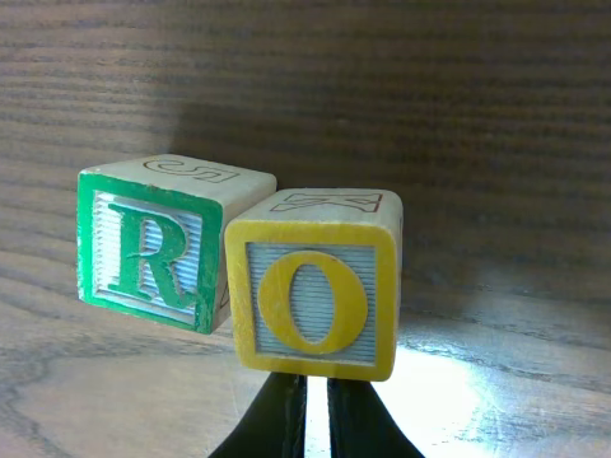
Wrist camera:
What is the Euclidean distance between the point at (x=316, y=111) and the point at (x=248, y=146)? Answer in centimetres. A rough figure will do. Reply in plain English.

Roughly 2 cm in a straight line.

Depth to the point at (x=351, y=208), please. Answer in centimetres. A rough figure will do. Reply in plain English.

Roughly 8 cm from the viewpoint.

Let me know the depth of the point at (x=399, y=342). Answer in centimetres. A rough figure will do. Reply in plain English.

It's roughly 10 cm from the lens.

Between the point at (x=316, y=111) and the point at (x=31, y=281), what's closest to the camera? Reply in plain English.

Closer: the point at (x=316, y=111)

Give an estimate of the distance between the point at (x=596, y=439) and the point at (x=399, y=342). Answer in centimetres. A rough figure will do. Reply in plain English.

Around 5 cm, point to point.

The point at (x=596, y=439) — depth? Answer in centimetres. A rough figure will do. Reply in plain English.

Maybe 10 cm.

camera to the point at (x=561, y=73) distance pls
Answer in centimetres. A rough figure will do. Reply in plain English.

8 cm, roughly.

i need the depth for the point at (x=248, y=146)
Answer in centimetres. A rough figure will do. Reply in plain English.

Depth: 10 cm.

